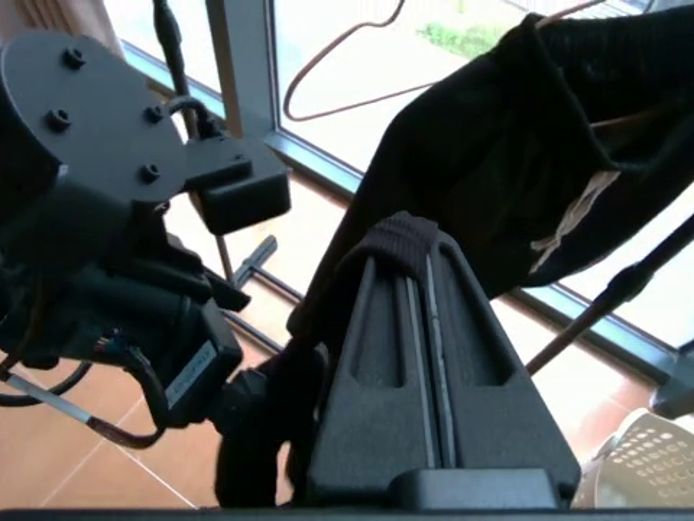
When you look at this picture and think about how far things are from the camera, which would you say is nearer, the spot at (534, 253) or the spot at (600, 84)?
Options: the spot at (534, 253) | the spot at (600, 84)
the spot at (600, 84)

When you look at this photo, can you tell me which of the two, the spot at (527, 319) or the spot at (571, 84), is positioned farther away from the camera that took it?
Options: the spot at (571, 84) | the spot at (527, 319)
the spot at (527, 319)

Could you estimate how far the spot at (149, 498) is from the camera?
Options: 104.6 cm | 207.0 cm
104.6 cm

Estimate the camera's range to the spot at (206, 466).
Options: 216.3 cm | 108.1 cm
108.1 cm

